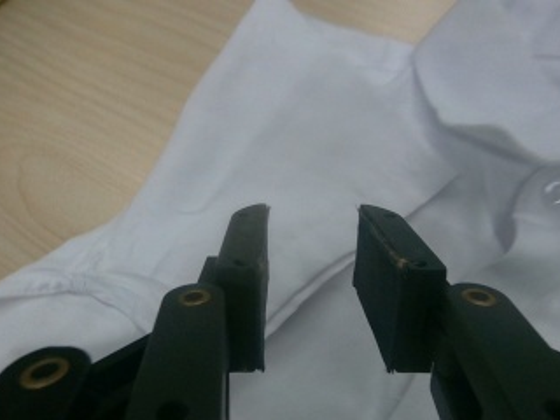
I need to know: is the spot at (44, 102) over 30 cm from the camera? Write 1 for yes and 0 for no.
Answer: 0
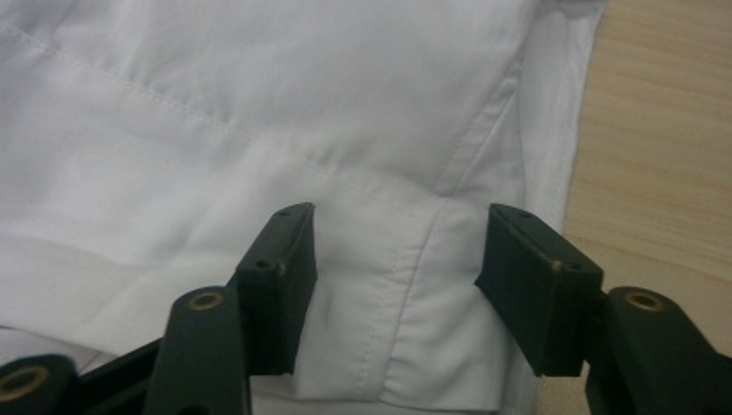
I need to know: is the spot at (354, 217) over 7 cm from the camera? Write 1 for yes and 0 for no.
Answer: 1
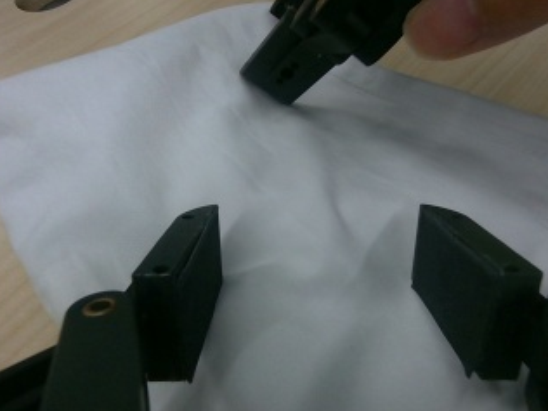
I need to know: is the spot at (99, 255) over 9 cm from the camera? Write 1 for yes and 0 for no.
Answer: 1
